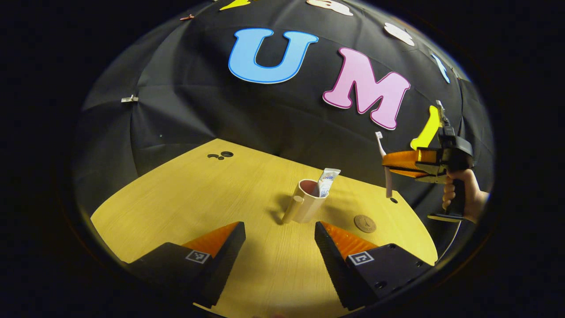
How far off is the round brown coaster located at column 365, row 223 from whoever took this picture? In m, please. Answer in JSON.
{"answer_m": 0.351}
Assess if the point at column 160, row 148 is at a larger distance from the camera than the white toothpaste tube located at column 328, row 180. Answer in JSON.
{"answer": true}
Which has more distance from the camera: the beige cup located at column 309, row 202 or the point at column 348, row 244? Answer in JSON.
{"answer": "beige cup located at column 309, row 202"}
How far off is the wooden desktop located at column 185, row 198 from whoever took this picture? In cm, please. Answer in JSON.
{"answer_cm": 26.3}
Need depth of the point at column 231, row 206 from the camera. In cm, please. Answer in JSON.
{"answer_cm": 30.2}
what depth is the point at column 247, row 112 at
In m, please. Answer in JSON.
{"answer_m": 0.527}
